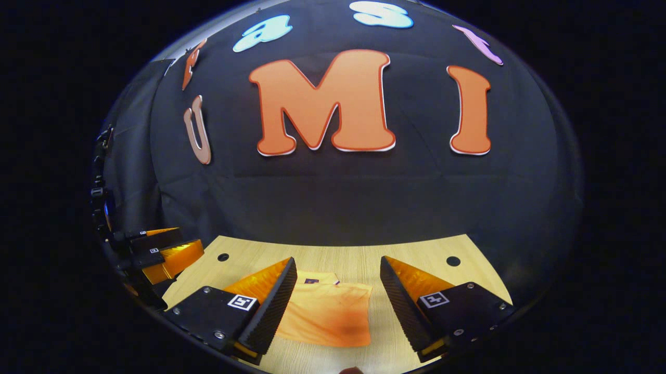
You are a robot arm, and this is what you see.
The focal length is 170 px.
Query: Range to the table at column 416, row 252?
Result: 48.2 centimetres
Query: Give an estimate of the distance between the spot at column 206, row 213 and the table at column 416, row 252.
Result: 86.5 centimetres
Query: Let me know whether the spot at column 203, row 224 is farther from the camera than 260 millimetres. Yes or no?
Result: Yes
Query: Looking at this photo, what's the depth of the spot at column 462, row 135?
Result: 30.8 centimetres
